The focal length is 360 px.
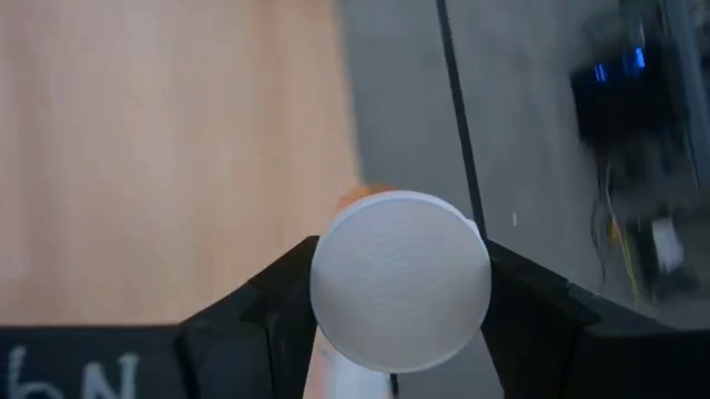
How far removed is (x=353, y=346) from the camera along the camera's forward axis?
0.089 metres

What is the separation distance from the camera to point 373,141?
5.536 ft

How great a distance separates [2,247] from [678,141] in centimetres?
318.4

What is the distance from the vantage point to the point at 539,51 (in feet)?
8.140

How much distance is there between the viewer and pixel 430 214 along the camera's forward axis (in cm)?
8.6

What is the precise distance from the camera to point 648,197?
2.575 m

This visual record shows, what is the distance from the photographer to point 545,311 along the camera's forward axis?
0.068 m

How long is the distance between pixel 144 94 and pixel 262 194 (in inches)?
3.78

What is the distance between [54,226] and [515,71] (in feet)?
8.296

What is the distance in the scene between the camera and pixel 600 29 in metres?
2.785

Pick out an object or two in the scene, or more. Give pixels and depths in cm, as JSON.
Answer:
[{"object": "white cap", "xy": [401, 276], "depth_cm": 8.6}]

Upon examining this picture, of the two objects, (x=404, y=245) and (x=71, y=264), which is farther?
(x=71, y=264)

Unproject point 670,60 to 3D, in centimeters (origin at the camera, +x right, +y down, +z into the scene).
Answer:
(203.1, -90.8, 231.2)

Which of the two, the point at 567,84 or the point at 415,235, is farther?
the point at 567,84

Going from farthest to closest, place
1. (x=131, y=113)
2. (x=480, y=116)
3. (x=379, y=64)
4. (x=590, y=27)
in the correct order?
(x=590, y=27) → (x=480, y=116) → (x=379, y=64) → (x=131, y=113)

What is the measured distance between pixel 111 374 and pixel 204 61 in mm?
251

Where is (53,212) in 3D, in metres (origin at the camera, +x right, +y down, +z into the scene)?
(-0.259, 0.010, 0.304)

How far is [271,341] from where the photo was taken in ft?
0.211
